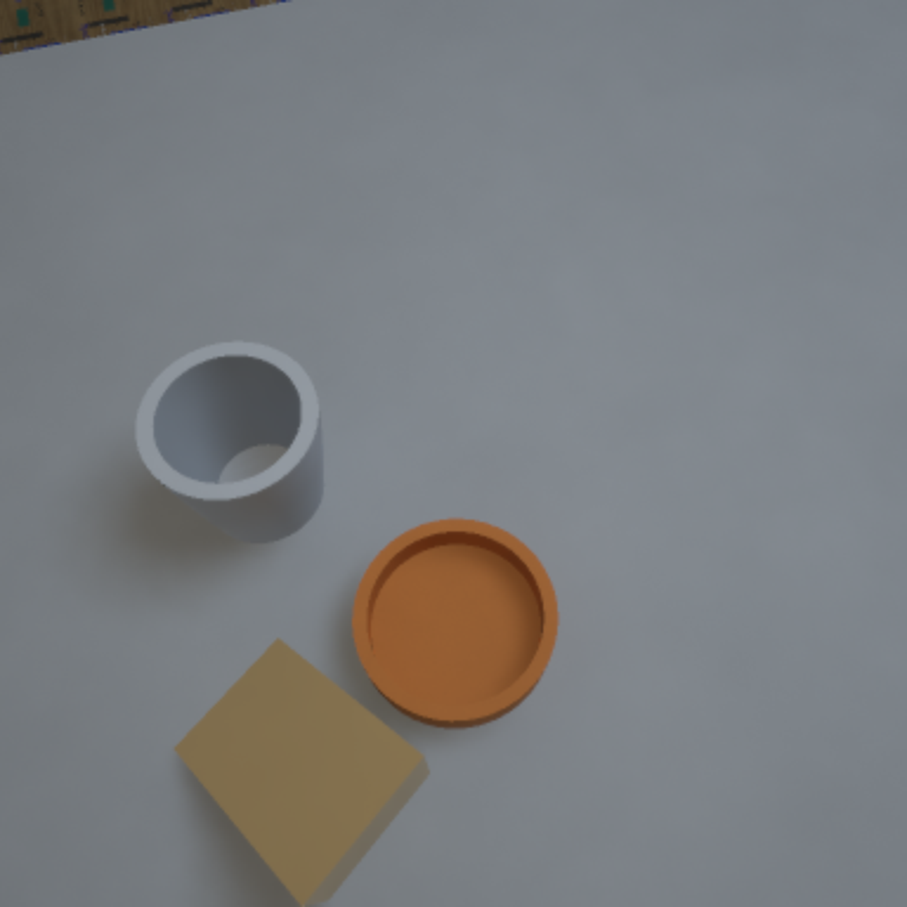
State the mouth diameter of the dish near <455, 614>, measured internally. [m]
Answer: 0.05 metres
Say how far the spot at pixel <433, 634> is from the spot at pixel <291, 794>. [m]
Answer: 0.06 metres
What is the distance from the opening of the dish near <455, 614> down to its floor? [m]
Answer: 0.01 metres
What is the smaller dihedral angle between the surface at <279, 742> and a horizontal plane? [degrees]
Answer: 34°
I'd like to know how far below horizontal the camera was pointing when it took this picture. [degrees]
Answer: 64°
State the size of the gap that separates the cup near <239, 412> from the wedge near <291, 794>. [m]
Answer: 0.03 metres
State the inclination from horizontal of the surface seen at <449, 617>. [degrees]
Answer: 0°
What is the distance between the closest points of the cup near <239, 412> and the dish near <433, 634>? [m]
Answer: 0.03 metres
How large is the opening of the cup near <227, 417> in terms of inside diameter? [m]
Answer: 0.04 metres
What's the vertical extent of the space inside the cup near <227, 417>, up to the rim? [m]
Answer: 0.05 metres
